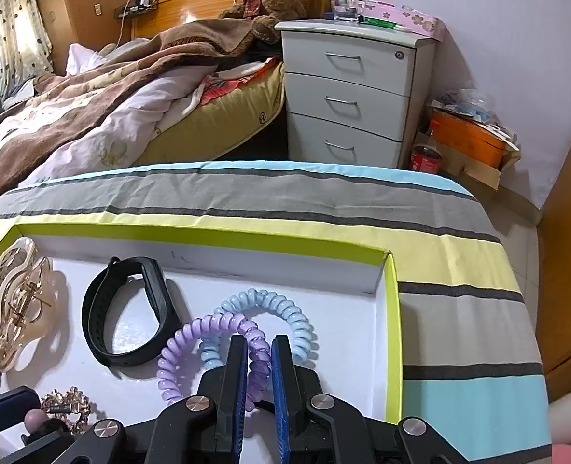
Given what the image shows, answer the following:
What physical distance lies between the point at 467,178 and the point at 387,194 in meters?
0.875

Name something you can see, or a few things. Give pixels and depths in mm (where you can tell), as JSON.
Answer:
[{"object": "black fitness band", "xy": [128, 313]}, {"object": "orange container", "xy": [466, 140], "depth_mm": 826}, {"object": "striped cloth", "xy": [466, 323], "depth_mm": 142}]

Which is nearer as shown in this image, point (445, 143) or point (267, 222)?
point (267, 222)

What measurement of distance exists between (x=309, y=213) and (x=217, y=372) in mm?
136

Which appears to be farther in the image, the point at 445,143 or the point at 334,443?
the point at 445,143

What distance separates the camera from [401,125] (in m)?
0.741

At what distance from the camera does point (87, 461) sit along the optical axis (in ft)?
0.138

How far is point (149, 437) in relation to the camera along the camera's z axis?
0.191ft

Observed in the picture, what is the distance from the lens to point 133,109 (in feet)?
1.780

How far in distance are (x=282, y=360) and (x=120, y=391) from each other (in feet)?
0.289

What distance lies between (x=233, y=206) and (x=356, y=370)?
13.9 centimetres

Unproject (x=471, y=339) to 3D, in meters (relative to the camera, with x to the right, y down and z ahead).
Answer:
(0.106, 0.055, 0.134)

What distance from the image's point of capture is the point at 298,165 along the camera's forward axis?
0.248 meters

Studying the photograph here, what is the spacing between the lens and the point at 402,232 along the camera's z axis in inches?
7.58

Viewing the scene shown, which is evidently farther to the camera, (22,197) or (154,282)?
(22,197)

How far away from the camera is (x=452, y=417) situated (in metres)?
0.105

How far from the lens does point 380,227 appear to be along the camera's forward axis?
19.6 cm

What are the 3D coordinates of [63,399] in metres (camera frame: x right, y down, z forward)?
(-0.113, 0.082, 0.102)
